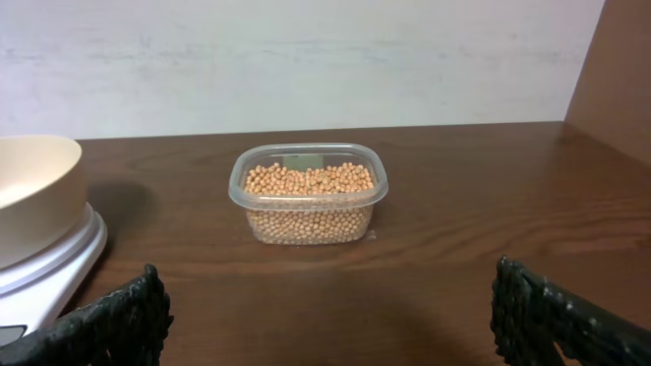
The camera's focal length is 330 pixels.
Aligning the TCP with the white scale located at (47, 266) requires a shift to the left.
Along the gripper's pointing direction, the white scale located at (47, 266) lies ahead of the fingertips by 15.2 cm.
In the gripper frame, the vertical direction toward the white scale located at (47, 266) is down.
